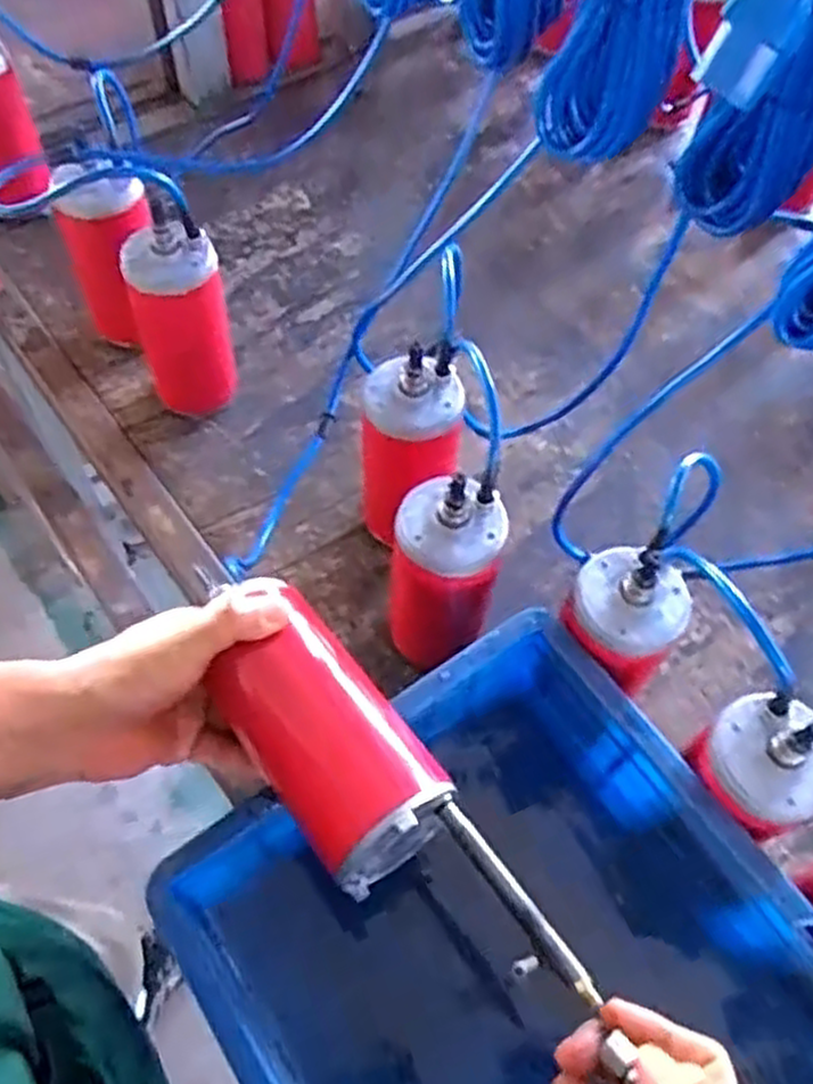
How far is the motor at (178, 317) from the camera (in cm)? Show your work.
Opposite edges: (151, 192), (211, 414)
Actual span ≈ 20.2 cm
Span in pixels = √((211 − 151)² + (414 − 192)²) = 230 px
Focal length ≈ 830 px
Distance from the camera = focal length × actual span ÷ span in pixels = 830 × 20.2 ÷ 230 = 72.9 cm
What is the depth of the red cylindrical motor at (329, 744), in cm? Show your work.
Opposite edges: (241, 643), (412, 858)
Actual span ≈ 14.8 cm
Span in pixels = √((412 − 241)² + (858 − 643)²) = 275 px
Distance from the camera = focal length × actual span ÷ span in pixels = 830 × 14.8 ÷ 275 = 44.7 cm
